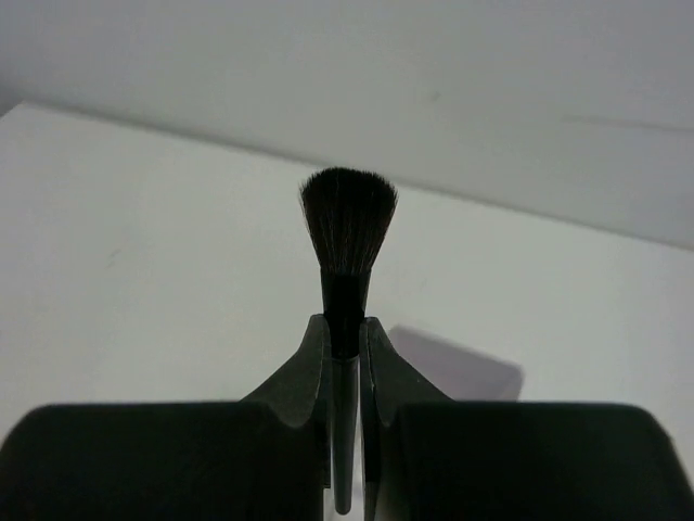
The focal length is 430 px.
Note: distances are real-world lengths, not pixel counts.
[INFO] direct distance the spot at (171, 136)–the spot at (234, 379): 0.411 meters
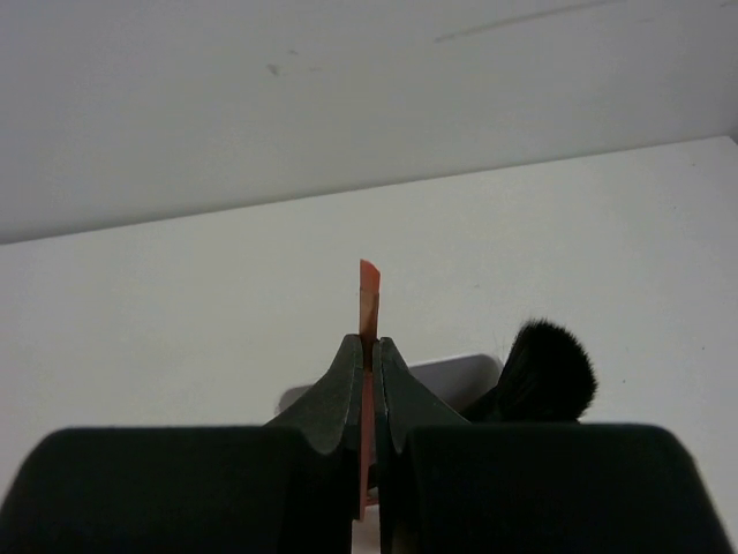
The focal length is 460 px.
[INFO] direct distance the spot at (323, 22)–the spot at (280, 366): 0.265 meters
